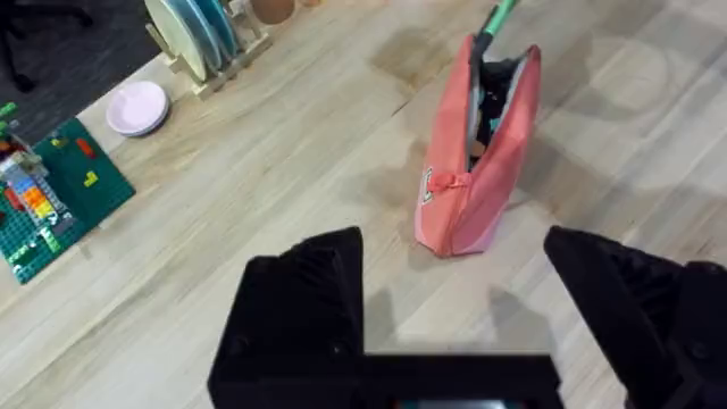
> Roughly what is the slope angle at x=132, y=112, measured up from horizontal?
1°
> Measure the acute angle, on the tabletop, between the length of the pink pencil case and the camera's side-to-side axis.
71°
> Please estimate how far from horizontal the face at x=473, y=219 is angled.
70°
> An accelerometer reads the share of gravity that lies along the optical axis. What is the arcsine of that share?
67°
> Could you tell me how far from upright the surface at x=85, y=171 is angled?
89°
